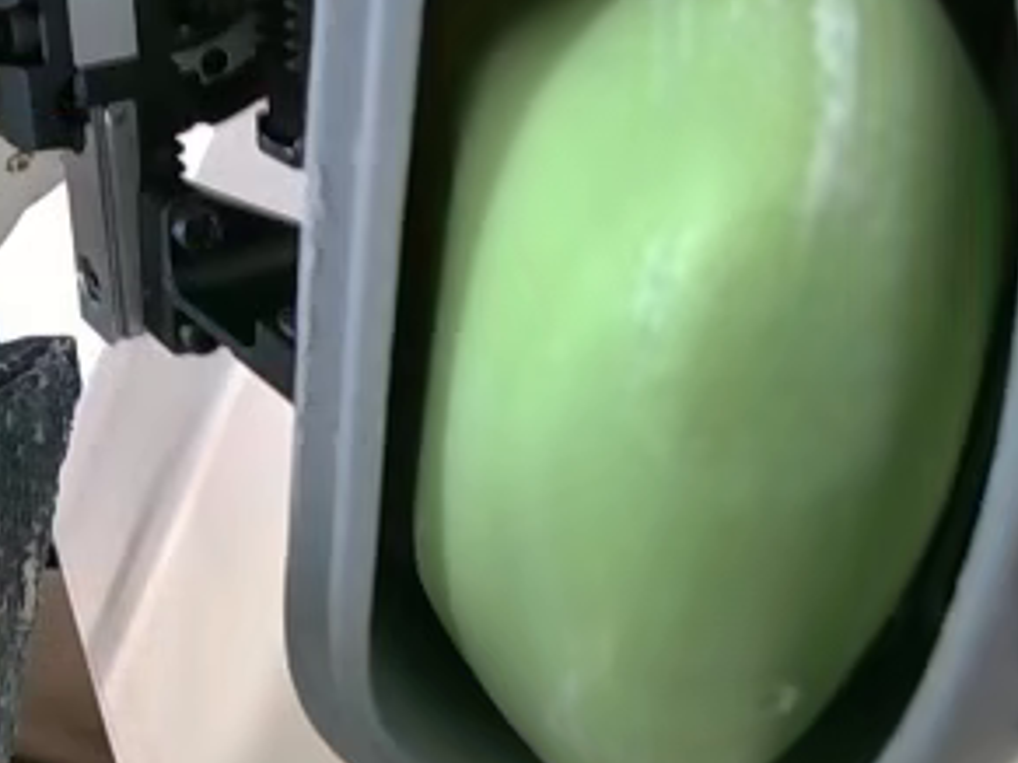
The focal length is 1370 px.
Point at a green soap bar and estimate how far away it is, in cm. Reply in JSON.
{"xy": [718, 295], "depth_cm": 5.6}
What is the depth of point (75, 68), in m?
0.14
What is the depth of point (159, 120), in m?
0.15
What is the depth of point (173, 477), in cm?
33.1
